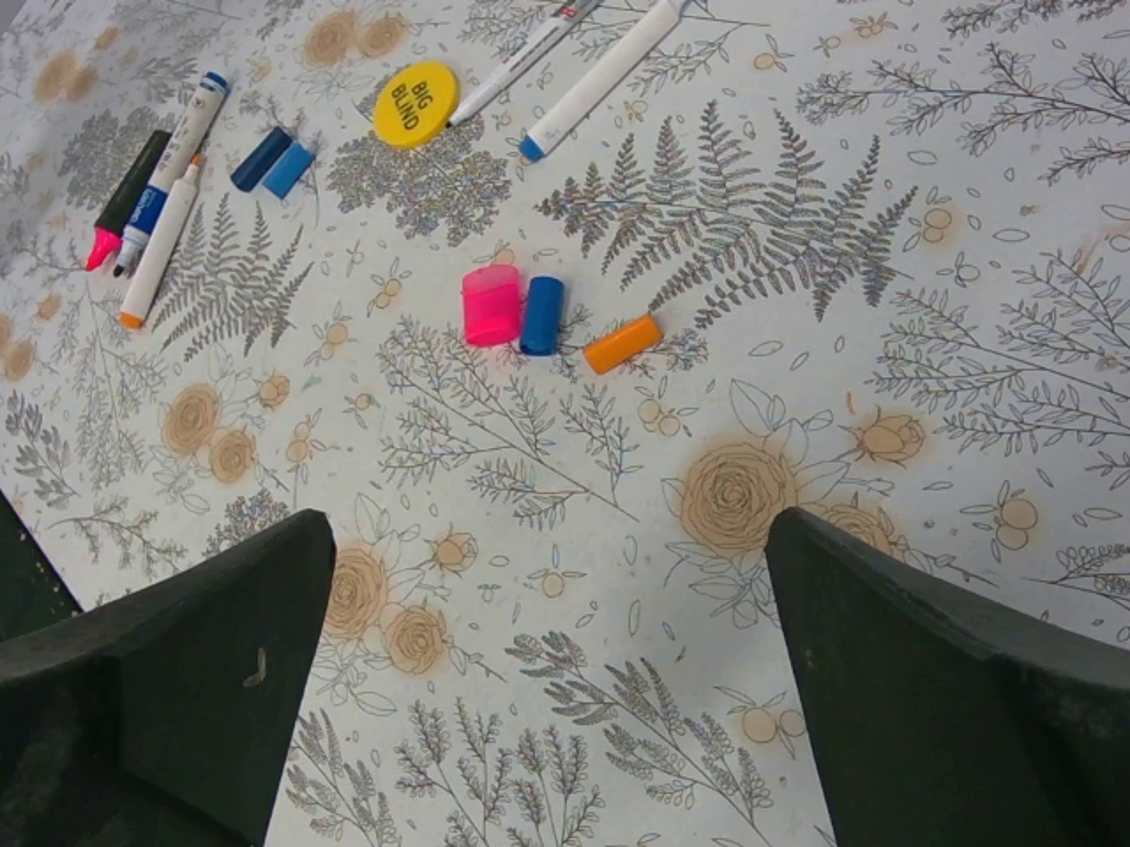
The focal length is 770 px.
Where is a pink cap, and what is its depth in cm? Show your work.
Position in the image: (491, 286)
Edge pixels: (492, 265), (492, 344)
Span in the image = 344 - 265 = 79 px
Real span ≈ 3.5 cm
Depth = focal length · real span / span in the image = 770 · 3.5 / 79 = 34.1 cm
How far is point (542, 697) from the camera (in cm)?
28.4
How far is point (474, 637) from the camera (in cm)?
30.2
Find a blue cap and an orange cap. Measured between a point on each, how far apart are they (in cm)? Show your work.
Blue cap: pixel (548, 292), depth ≈ 31.9 cm
Orange cap: pixel (615, 348), depth ≈ 30.4 cm
Offset across the image ≈ 3.7 cm
Depth offset = 31.9 - 30.4 = 1.5 cm
Distance = √(offset across the image² + depth offset²) = √(3.7² + 1.5²) = 4.0 cm
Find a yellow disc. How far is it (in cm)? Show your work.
Position in the image: (417, 97)
Edge pixels: (393, 146), (439, 63)
Span in the image = √((439 - 393)² + (146 - 63)²) = 95 px
Real span ≈ 5.1 cm
Depth = focal length · real span / span in the image = 770 · 5.1 / 95 = 41.3 cm
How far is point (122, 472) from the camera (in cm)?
41.5
